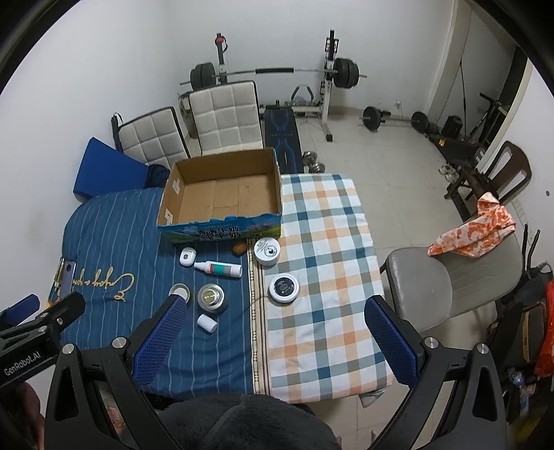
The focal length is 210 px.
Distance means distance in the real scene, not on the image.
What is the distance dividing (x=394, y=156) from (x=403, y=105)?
0.935 m

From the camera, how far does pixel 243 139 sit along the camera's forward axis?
48.12 inches

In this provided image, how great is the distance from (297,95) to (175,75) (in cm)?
126.7

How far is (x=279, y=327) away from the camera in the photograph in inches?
18.49

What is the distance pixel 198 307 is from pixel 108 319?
0.315 meters

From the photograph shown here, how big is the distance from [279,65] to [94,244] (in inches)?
83.28

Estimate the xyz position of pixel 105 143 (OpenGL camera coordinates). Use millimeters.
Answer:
(-847, 453, -736)

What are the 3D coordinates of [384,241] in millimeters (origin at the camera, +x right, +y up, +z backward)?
(764, -46, -1362)

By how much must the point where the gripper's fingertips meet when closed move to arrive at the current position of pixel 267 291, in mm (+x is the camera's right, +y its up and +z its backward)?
(-21, -104, -385)

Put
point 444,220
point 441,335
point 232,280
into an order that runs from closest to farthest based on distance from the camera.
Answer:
point 232,280 < point 441,335 < point 444,220

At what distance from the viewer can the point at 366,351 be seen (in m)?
0.427

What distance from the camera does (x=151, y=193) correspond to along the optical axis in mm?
682

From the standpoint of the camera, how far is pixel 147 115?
0.858m

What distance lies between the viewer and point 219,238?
1.873ft

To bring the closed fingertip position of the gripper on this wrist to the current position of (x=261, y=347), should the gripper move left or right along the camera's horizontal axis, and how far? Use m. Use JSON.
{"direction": "left", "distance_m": 0.034}

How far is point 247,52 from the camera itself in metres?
1.461

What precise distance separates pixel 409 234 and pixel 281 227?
1.267 m

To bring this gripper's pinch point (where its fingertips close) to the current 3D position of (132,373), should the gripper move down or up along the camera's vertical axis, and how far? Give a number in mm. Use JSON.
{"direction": "down", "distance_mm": 17}

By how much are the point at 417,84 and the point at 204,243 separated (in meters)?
2.835

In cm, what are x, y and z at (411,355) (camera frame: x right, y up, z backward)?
(5.4, -4.8, -6.2)

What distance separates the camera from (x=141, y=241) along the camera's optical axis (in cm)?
58.8

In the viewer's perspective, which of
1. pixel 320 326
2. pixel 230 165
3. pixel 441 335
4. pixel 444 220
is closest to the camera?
pixel 320 326

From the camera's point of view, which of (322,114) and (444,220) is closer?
(444,220)

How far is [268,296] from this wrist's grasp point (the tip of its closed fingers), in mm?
396

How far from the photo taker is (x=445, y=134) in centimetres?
200.9
